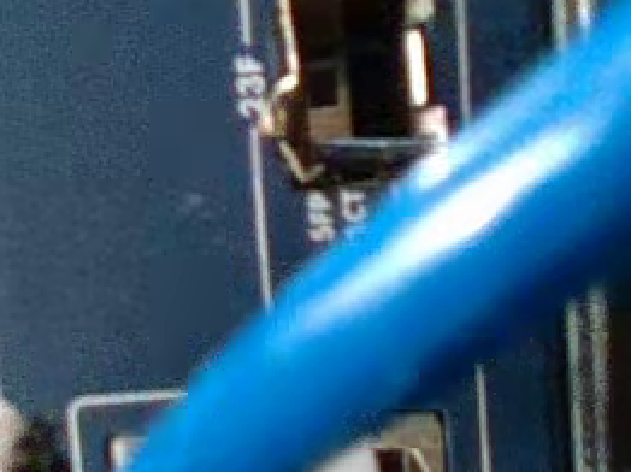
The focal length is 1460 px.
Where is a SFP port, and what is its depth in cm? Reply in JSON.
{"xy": [350, 116], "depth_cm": 11.6}
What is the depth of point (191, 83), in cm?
11.7
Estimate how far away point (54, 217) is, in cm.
12.0
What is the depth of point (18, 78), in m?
0.12
